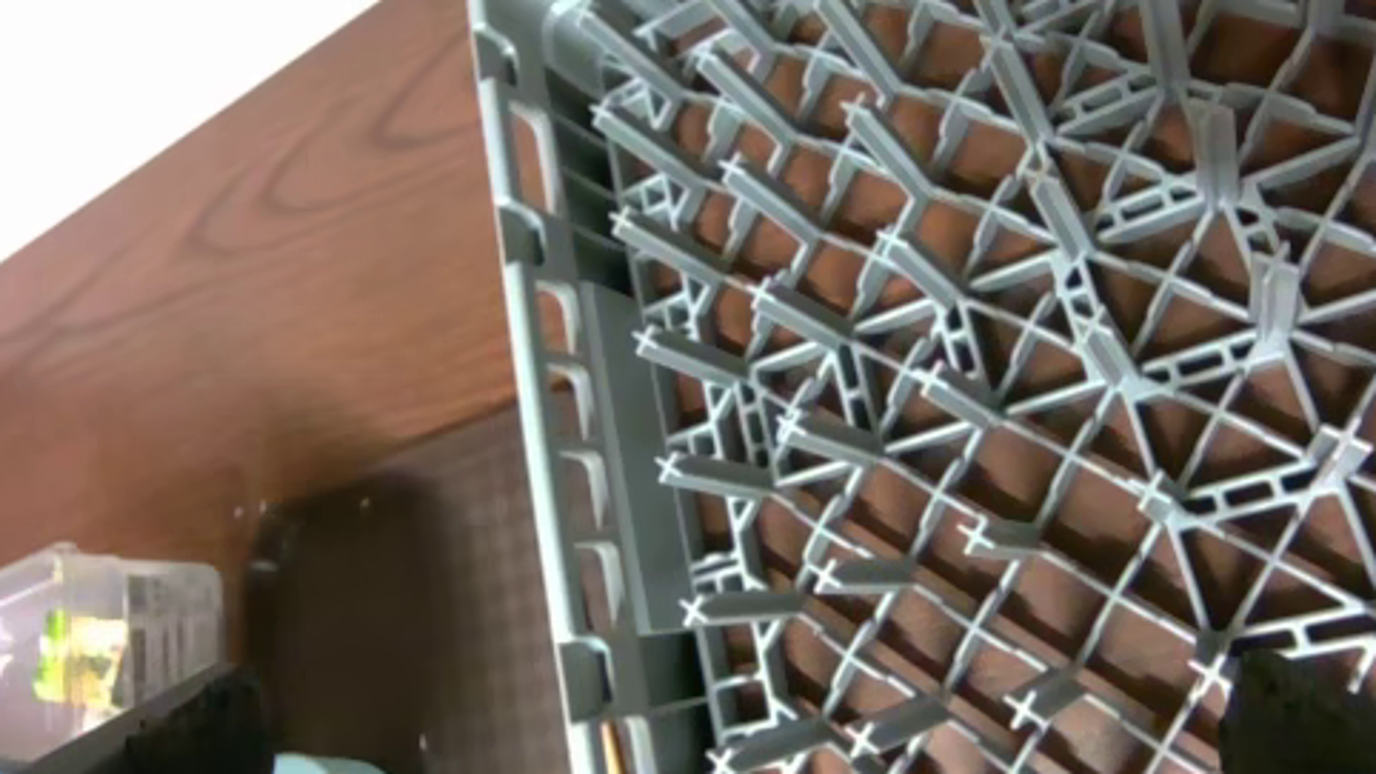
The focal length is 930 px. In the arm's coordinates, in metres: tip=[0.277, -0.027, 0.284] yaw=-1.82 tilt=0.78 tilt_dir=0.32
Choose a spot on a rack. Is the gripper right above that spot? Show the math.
Rack: pixel (792, 315)
Where the gripper would land: (1120, 633)
Offset right in the image ≈ -0.124 m
Offset up in the image ≈ 0.134 m
Image right, in the arm's axes = (cos(yaw), sin(yaw)) = (cos(-1.82), sin(-1.82)) = (-0.247, -0.969)
Image up, in the arm's axes = (-sin(yaw), cos(yaw)) = (0.969, -0.247)
Move = offset right * image right + offset up * image up = -0.124 * (-0.247, -0.969) + 0.134 * (0.969, -0.247) = (0.160, 0.087) m
Goal = tip + move = (0.277, -0.027) + (0.160, 0.087) = (0.437, 0.060) m
Distance to move = sqrt(0.160^2 + 0.087^2) = 0.182 m
Lined up (within 0.02 m)? 0.182 >= 0.02, so no
